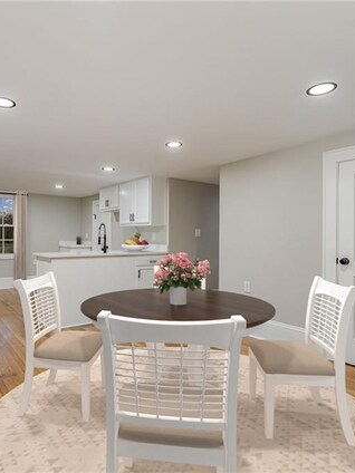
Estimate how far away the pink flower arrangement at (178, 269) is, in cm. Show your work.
Opposite edges: (154, 272), (210, 272)
True span ≈ 34.8 cm
Apparent span = 210 − 154 = 56 px
Focal length ≈ 330 px
Depth = focal length × true span / apparent span = 330 × 34.8 / 56 = 205.1 cm
